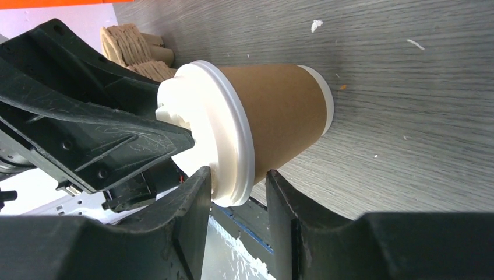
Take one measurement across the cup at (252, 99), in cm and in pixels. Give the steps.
Actual size ≈ 11.0 cm
Edges: (177, 164), (294, 64)
Apparent size = √((294 − 177)² + (164 − 64)²) = 154 px
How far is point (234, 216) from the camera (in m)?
0.39
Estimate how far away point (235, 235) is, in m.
0.40
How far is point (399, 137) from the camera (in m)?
0.15
